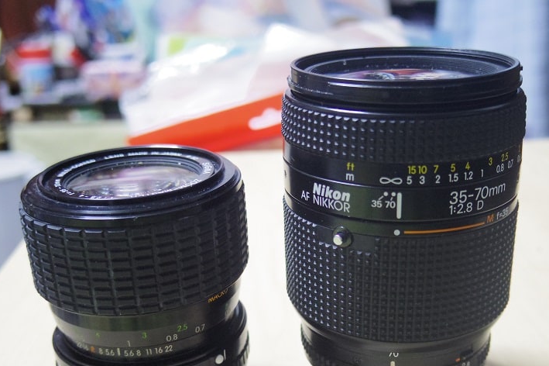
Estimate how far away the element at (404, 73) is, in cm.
20.7
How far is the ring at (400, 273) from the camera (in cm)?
22.7
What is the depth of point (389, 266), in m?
0.21
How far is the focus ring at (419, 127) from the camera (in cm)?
21.1
